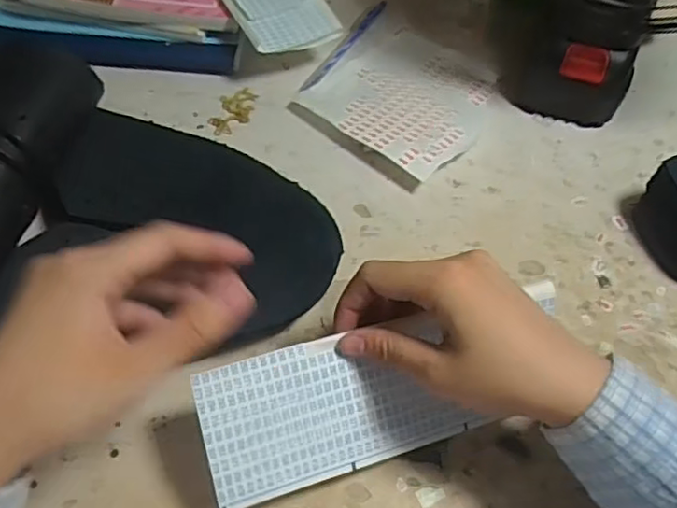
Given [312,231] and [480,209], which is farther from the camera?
[480,209]

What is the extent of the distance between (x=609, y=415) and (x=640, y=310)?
0.167 m

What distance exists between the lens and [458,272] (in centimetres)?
28.8

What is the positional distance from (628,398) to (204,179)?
0.276 meters

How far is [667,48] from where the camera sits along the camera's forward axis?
554 mm

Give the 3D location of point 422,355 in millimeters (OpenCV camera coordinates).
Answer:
(39, 47, 292)

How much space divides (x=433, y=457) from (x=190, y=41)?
363 mm

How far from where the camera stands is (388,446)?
1.078 ft

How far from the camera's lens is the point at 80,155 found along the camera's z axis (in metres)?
0.394

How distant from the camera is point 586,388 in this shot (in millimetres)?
266

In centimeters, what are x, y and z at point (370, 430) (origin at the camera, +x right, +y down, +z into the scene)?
(1.6, 9.2, 32.5)

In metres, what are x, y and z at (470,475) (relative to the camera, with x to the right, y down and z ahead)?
(0.072, 0.121, 0.342)

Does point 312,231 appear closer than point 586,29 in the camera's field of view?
Yes

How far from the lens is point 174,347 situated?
0.245m

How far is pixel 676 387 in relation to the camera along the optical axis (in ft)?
1.233

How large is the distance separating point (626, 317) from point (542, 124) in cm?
17.2

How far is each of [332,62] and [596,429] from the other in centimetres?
35.1

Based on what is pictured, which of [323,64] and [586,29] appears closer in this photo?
[586,29]

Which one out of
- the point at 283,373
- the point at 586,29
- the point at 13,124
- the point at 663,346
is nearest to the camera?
the point at 283,373

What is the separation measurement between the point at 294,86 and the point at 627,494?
1.196 ft

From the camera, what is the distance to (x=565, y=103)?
47.2cm

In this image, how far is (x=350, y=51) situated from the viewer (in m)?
0.521

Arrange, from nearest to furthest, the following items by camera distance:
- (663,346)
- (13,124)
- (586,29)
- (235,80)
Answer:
(13,124)
(663,346)
(586,29)
(235,80)
